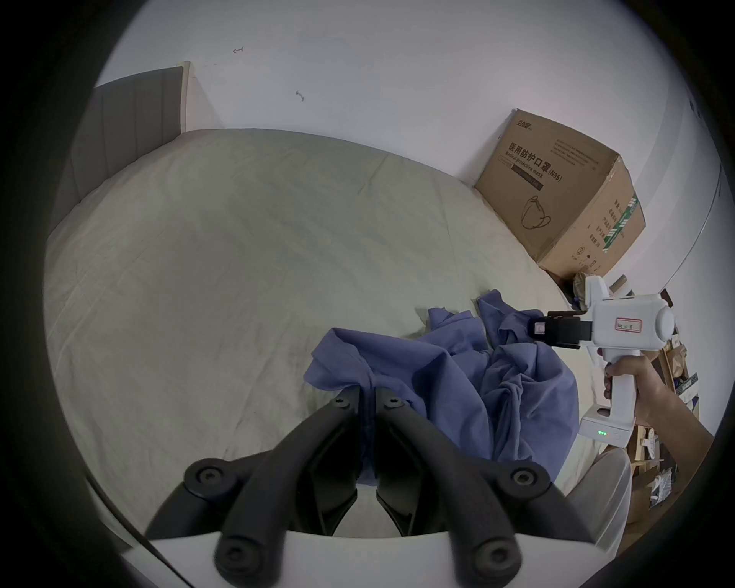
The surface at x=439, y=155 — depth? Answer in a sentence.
The range from the camera to the surface at x=439, y=155 is 33.8 in.

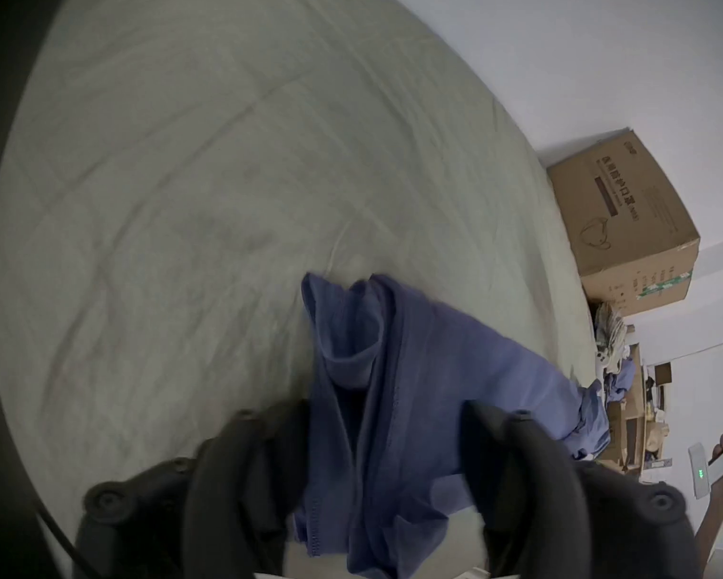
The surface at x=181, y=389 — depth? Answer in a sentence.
The range from the camera to the surface at x=181, y=389 is 3.6 in.

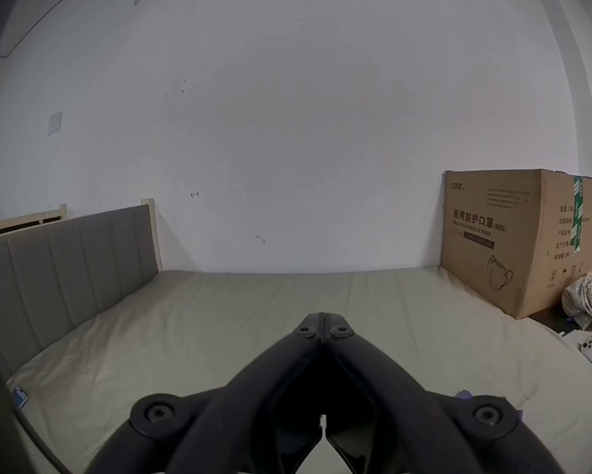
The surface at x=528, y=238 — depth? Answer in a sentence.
The range from the camera to the surface at x=528, y=238 is 19.8 in.

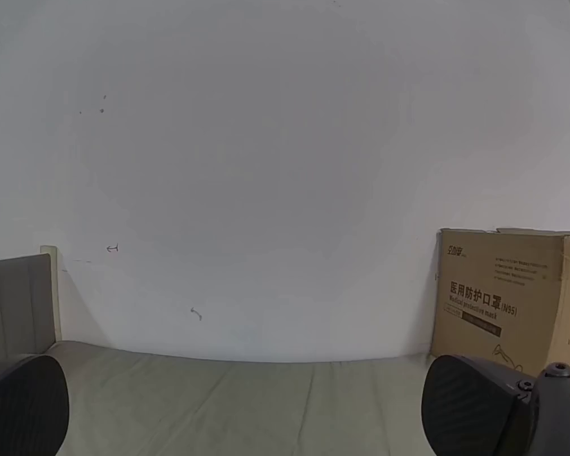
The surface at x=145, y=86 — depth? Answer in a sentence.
The range from the camera to the surface at x=145, y=86 is 42.6 in.

